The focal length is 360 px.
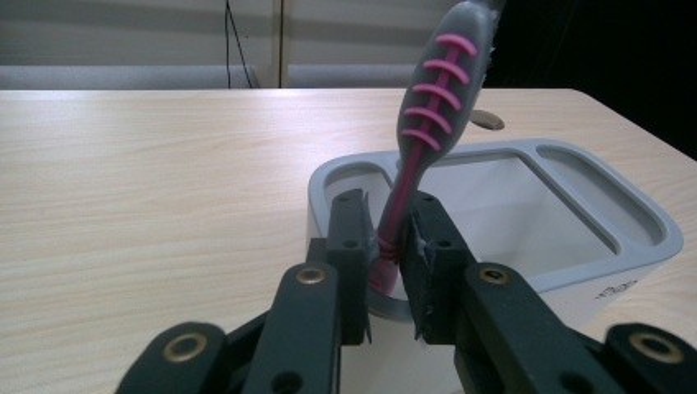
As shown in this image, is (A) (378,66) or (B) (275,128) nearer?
(B) (275,128)

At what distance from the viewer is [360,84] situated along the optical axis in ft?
5.606

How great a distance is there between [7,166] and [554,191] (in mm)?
367

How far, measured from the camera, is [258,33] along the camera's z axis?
1.346 metres

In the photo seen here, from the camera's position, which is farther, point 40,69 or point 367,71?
point 367,71

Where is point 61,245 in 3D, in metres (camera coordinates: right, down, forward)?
(-0.183, 0.031, 0.225)

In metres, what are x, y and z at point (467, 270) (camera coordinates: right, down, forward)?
(0.024, 0.015, 0.073)

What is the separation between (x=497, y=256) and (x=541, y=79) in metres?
1.388

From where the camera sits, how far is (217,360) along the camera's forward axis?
53 mm

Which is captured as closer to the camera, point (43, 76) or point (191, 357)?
point (191, 357)

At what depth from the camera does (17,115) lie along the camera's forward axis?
1.027ft

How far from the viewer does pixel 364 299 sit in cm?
7.8

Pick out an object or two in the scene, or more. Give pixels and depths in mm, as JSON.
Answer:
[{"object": "pink toothbrush", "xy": [428, 133], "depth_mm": 79}]

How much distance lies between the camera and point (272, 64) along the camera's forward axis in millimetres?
1452

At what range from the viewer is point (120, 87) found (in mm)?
1288

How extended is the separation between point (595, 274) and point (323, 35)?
59.98 inches

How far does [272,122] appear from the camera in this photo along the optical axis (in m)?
0.370

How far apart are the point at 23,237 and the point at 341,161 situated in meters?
0.222
